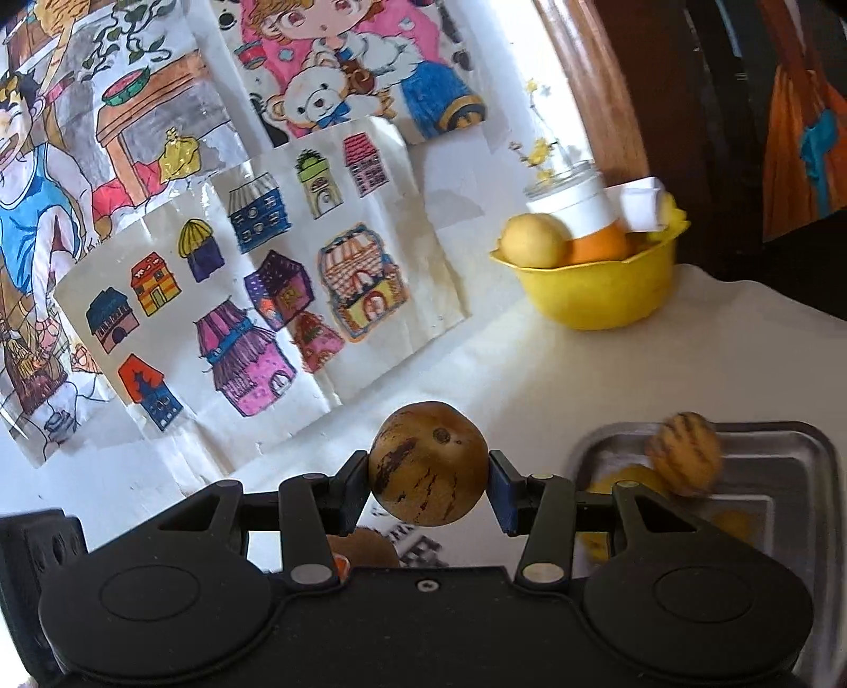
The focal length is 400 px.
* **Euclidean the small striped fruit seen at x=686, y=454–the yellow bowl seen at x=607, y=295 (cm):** 19
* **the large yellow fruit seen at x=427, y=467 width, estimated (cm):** 4
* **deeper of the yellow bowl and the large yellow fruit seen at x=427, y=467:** yellow bowl
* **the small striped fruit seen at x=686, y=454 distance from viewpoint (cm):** 19
